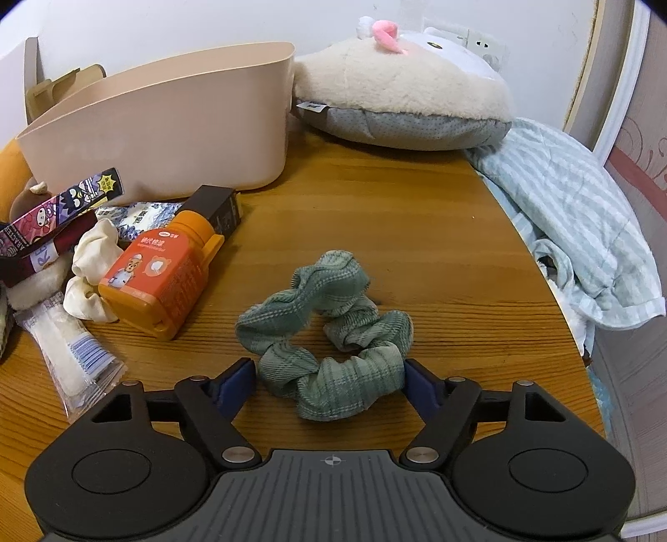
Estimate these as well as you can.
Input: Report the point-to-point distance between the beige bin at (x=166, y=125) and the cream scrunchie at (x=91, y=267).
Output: About 11.8 centimeters apart.
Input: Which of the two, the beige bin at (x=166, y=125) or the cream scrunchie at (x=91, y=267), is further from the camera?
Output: That's the beige bin.
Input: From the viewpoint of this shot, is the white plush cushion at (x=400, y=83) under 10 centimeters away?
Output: No.
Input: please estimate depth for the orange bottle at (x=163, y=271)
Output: The camera is 15.5 centimeters from the orange bottle at (x=163, y=271).
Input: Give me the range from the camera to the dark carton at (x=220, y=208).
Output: Maybe 20.3 centimeters.
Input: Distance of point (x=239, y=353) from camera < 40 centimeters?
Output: Yes.
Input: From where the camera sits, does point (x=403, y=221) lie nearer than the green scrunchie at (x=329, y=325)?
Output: No.
